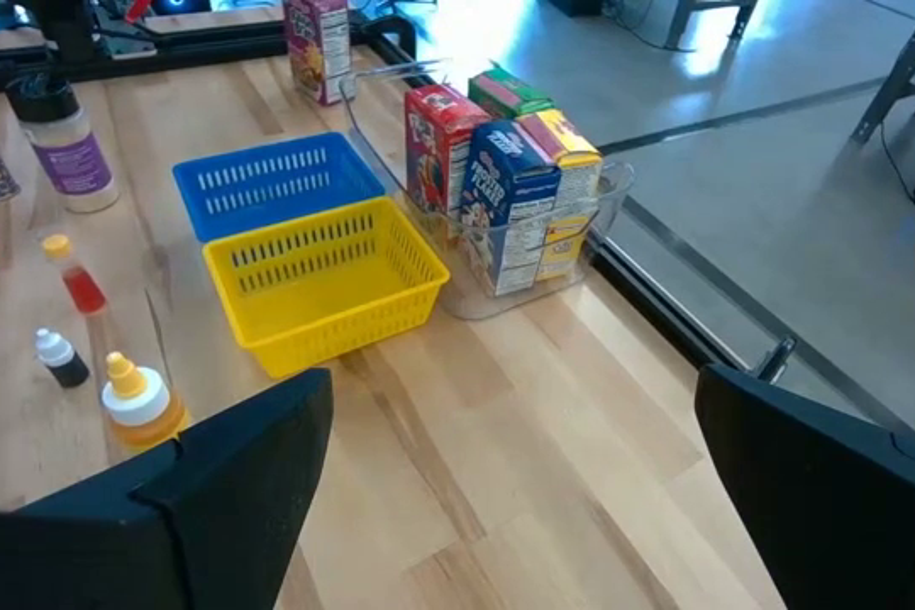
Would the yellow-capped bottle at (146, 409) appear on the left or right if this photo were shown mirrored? Right.
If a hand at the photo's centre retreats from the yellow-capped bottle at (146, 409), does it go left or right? Right.
